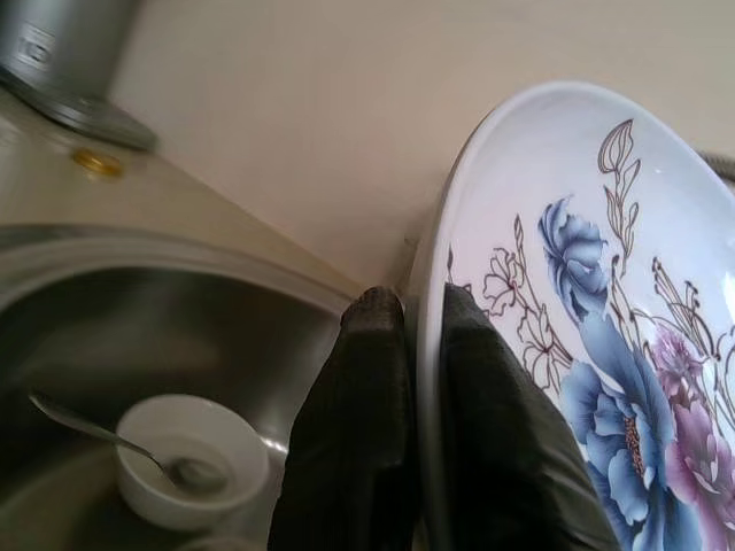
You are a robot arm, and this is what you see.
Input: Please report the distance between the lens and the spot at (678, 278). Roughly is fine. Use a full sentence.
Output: Relative to the camera, the spot at (678, 278) sits at a depth of 0.17 m.
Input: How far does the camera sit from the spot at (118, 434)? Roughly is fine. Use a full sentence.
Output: The camera is separated from the spot at (118, 434) by 0.34 m.
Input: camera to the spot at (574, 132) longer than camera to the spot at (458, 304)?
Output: yes
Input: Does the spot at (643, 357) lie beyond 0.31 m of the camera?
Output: no
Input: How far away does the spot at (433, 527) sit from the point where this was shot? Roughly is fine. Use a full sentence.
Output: From the viewpoint of this photo, the spot at (433, 527) is 0.06 m away.
